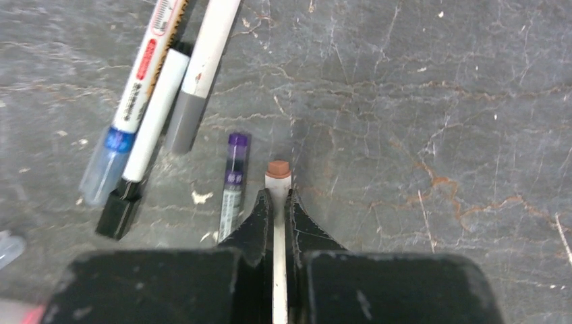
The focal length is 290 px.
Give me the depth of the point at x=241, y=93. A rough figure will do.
approx. 15 centimeters
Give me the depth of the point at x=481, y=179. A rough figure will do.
approx. 17 centimeters
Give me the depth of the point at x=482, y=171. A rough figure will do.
approx. 16 centimeters
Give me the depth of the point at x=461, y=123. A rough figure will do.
approx. 16 centimeters
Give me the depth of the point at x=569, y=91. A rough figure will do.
approx. 16 centimeters
